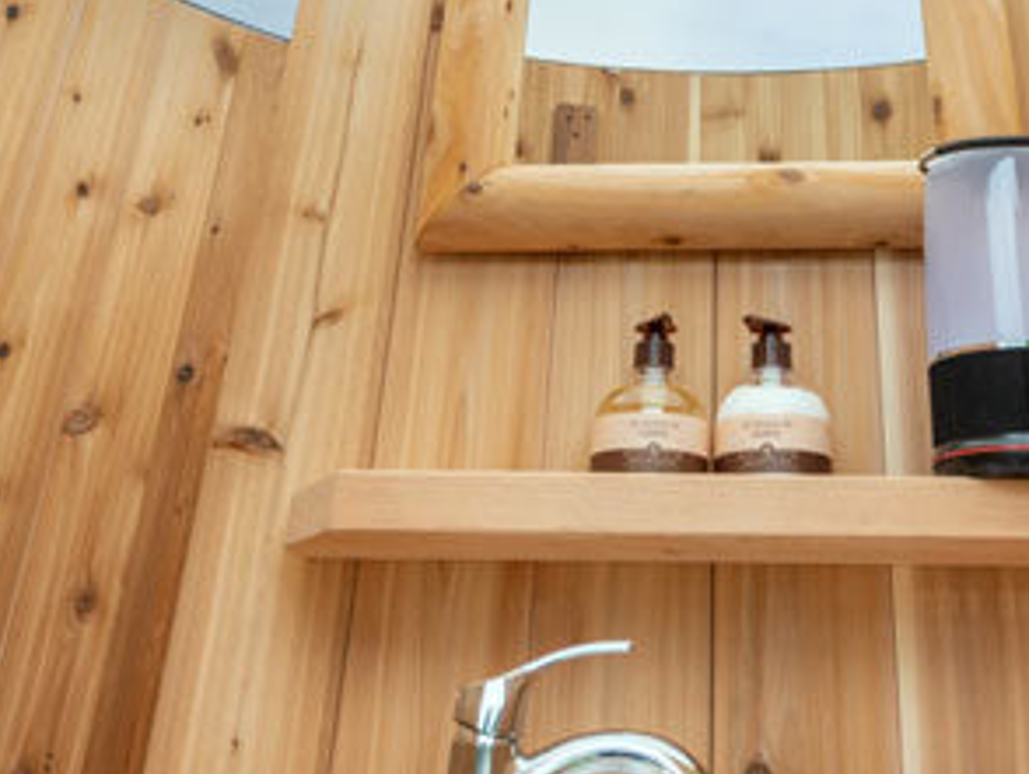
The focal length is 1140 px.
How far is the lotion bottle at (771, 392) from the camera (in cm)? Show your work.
Opposite edges: (771, 318), (771, 473)
Physical span ≈ 12.9 cm
Span in pixels = 473 - 318 = 155 px
Depth = focal length * physical span / span in pixels = 1140 * 12.9 / 155 = 94.9 cm
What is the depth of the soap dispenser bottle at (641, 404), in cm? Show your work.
Opposite edges: (655, 314), (654, 473)
Physical span ≈ 13.1 cm
Span in pixels = sqrt((655 - 654)^2 + (473 - 314)^2) = 159 px
Depth = focal length * physical span / span in pixels = 1140 * 13.1 / 159 = 93.9 cm
